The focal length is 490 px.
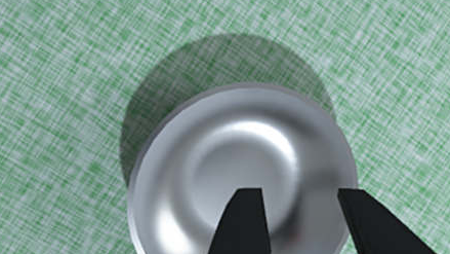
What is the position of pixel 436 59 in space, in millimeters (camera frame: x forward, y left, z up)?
(281, -120, 38)

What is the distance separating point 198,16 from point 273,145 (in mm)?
79

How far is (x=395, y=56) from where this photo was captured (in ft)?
0.901

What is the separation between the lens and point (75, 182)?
24.7 centimetres

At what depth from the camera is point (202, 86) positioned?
253 mm

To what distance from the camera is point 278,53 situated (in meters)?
0.259

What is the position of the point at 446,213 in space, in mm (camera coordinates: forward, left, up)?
(301, -132, -51)

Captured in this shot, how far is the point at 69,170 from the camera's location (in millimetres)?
246

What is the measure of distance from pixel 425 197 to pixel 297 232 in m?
0.084

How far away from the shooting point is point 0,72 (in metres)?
0.229

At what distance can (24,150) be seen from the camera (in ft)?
0.783

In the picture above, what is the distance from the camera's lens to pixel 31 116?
0.236m

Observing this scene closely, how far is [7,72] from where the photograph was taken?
23.0 cm

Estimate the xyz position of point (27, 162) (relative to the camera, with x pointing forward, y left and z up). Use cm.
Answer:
(24.0, 9.9, -1.8)
